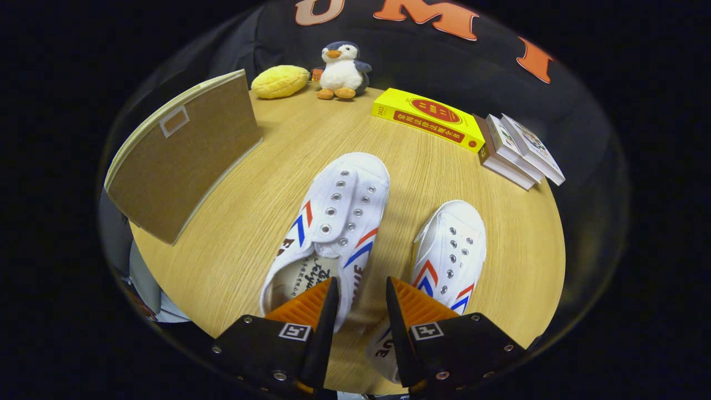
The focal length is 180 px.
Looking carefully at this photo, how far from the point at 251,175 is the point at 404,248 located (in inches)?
9.78

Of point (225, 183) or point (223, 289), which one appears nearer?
point (223, 289)

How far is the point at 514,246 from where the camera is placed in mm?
213

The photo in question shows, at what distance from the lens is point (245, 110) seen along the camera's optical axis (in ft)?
0.67

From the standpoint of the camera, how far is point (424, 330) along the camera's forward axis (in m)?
0.06

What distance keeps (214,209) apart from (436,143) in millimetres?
413

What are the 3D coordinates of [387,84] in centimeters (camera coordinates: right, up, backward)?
(9.6, 50.8, -50.6)

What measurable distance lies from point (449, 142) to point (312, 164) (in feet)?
0.92

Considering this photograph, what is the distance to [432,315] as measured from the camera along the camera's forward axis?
0.08 metres

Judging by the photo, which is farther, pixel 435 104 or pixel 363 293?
pixel 435 104

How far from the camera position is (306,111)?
0.36 m

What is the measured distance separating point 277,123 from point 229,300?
1.265 ft

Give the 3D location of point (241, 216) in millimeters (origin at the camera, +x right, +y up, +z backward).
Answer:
(-157, -14, -203)

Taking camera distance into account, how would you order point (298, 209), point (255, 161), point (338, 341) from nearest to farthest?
point (338, 341) < point (298, 209) < point (255, 161)

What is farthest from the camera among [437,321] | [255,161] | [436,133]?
[436,133]

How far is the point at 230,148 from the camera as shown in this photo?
0.22 metres

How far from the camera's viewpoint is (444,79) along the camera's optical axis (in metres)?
0.41

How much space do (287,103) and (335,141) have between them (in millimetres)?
254

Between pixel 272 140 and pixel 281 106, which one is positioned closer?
pixel 272 140

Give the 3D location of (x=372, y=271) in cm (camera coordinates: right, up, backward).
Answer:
(1.3, -7.9, -18.5)

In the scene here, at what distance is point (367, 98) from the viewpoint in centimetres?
40.7

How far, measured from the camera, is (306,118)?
34.1 cm

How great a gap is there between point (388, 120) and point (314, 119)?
0.16 metres
